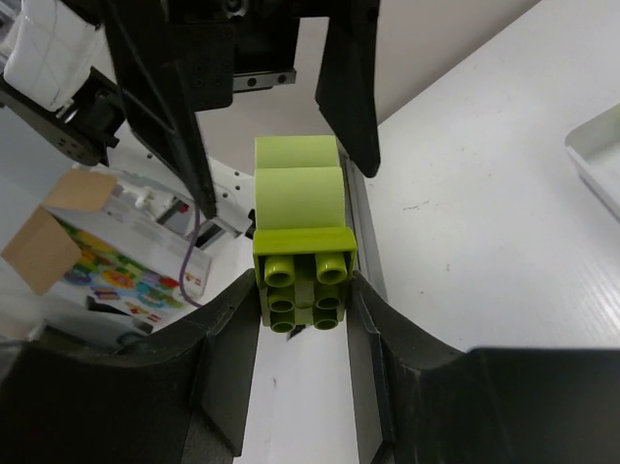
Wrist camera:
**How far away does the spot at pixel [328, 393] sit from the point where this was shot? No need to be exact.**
Roughly 45 centimeters

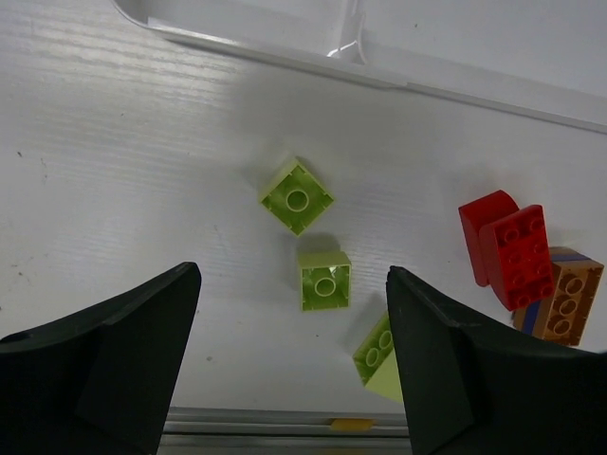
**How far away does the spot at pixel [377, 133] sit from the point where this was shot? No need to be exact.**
Roughly 22 centimeters

